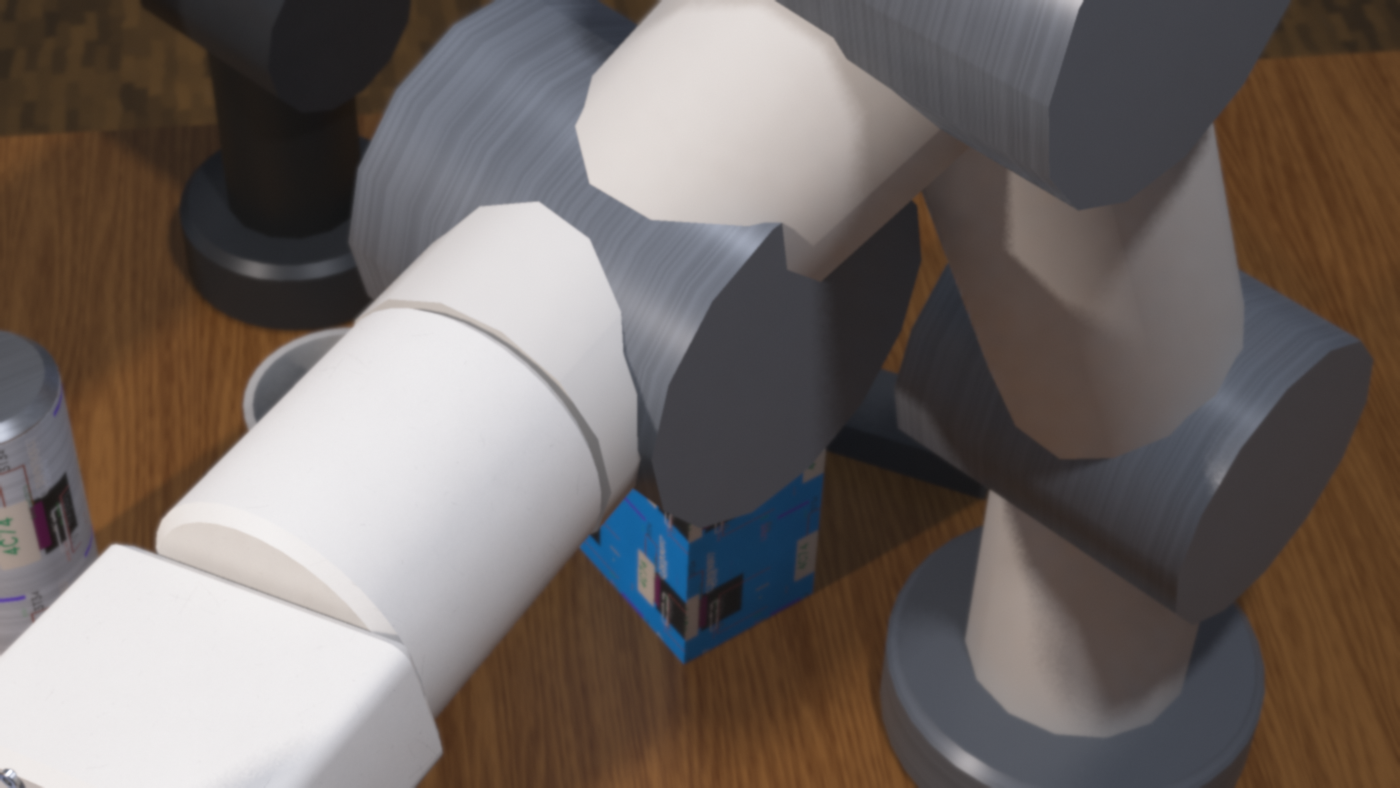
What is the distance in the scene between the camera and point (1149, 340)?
26.21 inches

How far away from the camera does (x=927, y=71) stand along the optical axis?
52.4cm

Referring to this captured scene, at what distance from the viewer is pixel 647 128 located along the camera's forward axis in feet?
1.903

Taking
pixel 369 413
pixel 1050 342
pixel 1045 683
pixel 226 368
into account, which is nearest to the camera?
pixel 369 413

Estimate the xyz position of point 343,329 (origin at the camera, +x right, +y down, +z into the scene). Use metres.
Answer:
(-0.121, -0.022, 0.868)

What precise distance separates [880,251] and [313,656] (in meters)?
0.181

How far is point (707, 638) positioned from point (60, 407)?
238mm

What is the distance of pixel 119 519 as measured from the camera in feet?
3.074

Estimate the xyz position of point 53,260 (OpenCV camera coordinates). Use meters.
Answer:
(-0.262, -0.054, 1.033)

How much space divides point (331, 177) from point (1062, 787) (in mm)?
369

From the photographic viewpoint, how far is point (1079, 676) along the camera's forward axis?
0.815 m

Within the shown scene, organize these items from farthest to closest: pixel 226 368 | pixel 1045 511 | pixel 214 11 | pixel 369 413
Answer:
pixel 226 368, pixel 214 11, pixel 1045 511, pixel 369 413

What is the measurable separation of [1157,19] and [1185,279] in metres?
0.145

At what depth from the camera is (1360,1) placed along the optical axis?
8.587ft

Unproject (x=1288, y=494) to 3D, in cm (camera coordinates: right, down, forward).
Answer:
(17.7, 3.0, 76.5)

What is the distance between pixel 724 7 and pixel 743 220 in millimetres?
49

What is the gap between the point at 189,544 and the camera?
550 mm

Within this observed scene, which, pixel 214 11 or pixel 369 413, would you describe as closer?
pixel 369 413

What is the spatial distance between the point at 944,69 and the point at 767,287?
0.289 ft

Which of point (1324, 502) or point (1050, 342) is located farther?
point (1324, 502)

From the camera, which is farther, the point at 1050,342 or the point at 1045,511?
the point at 1045,511

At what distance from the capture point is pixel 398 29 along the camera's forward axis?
94.7 cm

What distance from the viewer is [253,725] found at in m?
0.512
